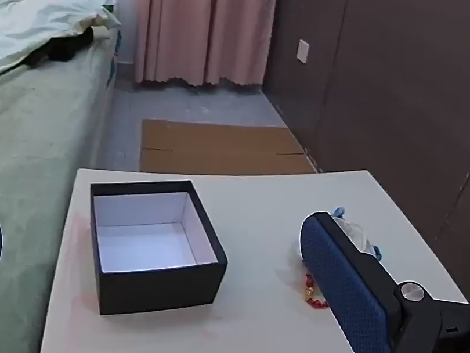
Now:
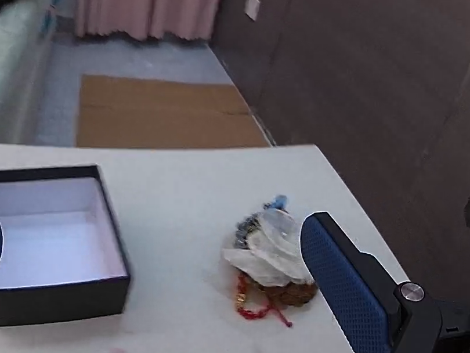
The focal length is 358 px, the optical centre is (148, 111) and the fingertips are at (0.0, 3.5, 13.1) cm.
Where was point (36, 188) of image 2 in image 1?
[137, 200]
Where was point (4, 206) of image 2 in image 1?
[110, 217]
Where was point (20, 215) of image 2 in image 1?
[121, 225]
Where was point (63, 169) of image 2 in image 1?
[161, 184]
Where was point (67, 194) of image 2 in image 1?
[163, 206]
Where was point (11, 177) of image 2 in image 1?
[115, 191]
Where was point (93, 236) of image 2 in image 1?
[183, 243]
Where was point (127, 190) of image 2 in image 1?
[211, 204]
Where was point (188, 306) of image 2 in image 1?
[266, 297]
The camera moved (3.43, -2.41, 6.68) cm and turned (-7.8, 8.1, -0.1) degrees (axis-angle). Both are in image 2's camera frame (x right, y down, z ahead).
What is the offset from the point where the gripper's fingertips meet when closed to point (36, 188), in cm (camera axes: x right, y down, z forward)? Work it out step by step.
Match in image 1: (137, 200)
Lens distortion: too large to triangulate
Estimated depth: about 29.7 cm
Right of the camera: about -9.8 cm
Down from the camera: about 6.8 cm
Offset = (right, down, depth) - fingertips = (-9.8, 6.8, 29.7) - (0.0, 3.5, 13.1) = (-9.8, 3.3, 16.6) cm
Between the fingers? no
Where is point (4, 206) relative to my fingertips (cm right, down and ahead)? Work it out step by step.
Match in image 1: (110, 217)
Lens distortion: too large to triangulate
Estimated depth: about 29.7 cm
Right of the camera: about -13.0 cm
Down from the camera: about 8.7 cm
Offset = (right, down, depth) - fingertips = (-13.0, 8.7, 29.7) - (0.0, 3.5, 13.1) = (-13.0, 5.2, 16.6) cm
Between the fingers? no
